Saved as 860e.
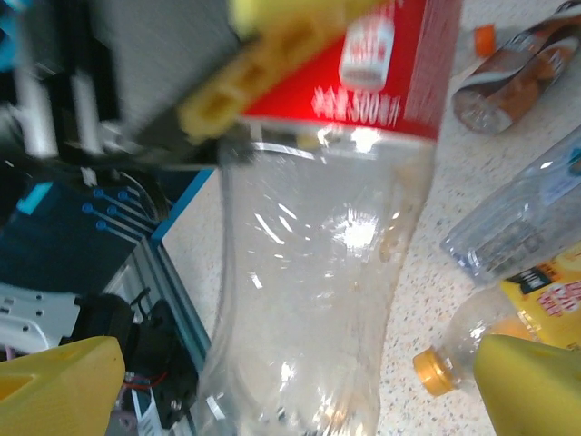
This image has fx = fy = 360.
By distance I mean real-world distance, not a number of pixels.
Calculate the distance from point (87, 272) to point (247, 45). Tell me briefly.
Around 775 millimetres, point to point.
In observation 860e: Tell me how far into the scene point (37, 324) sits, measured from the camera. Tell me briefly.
About 363 millimetres.
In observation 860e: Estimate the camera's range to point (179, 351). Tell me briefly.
About 481 millimetres.
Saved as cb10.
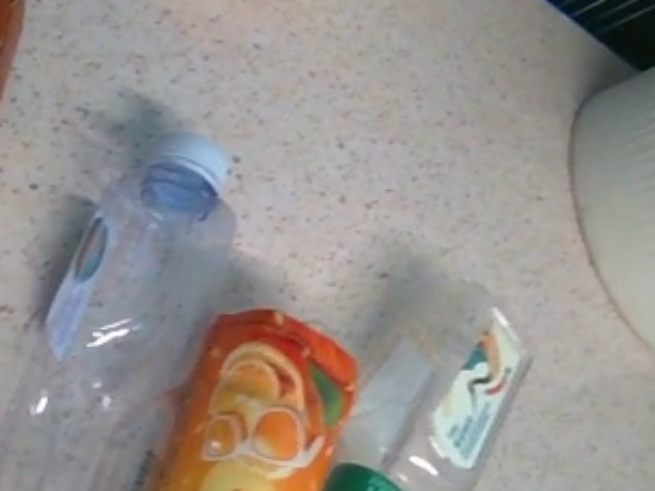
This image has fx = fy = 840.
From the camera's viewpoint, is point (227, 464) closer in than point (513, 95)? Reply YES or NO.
YES
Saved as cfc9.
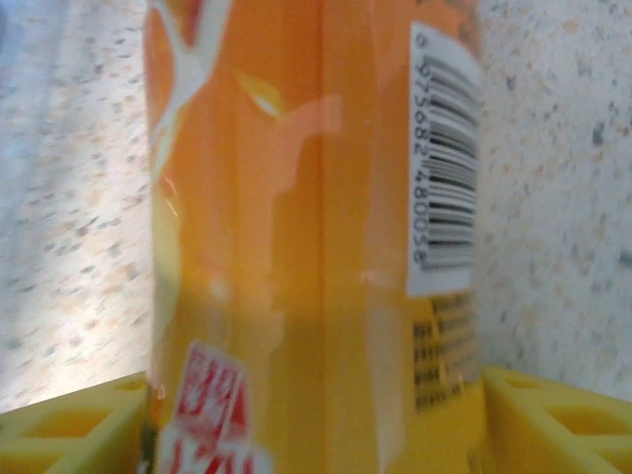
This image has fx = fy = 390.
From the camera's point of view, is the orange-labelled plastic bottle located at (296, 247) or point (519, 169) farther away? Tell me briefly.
Point (519, 169), I'd say.
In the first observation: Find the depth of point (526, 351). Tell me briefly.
77 millimetres, roughly.
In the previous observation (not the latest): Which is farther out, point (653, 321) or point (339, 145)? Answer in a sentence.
It would be point (653, 321).
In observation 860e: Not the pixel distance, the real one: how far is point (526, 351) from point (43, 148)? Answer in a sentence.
That's roughly 127 millimetres.
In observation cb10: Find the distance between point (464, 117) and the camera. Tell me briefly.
554 millimetres or so.
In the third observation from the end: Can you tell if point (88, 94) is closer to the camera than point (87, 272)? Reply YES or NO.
YES
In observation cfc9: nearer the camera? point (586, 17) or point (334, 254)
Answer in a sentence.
Point (334, 254) is nearer the lens.
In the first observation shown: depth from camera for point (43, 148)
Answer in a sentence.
That's 92 millimetres.
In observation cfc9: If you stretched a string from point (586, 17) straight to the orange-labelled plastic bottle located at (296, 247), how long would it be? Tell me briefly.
About 101 millimetres apart.
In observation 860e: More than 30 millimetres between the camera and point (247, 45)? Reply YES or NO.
YES
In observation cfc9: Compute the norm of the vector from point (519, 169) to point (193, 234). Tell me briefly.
Around 82 millimetres.
